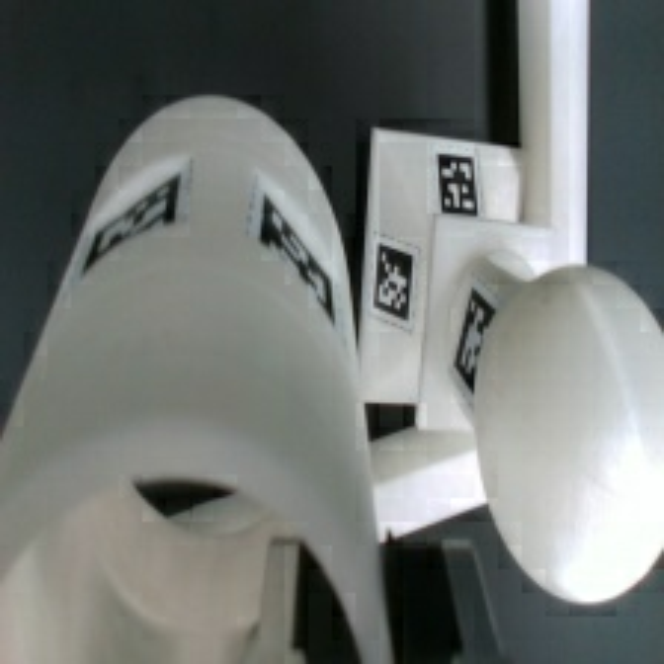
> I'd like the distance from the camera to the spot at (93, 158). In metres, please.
0.231 m
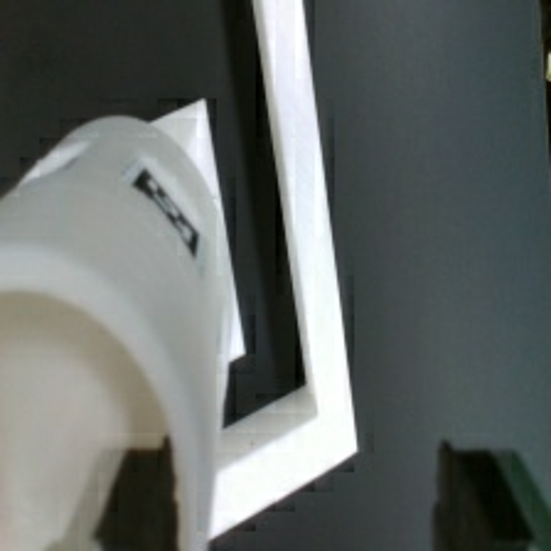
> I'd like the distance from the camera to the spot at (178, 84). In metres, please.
0.218 m
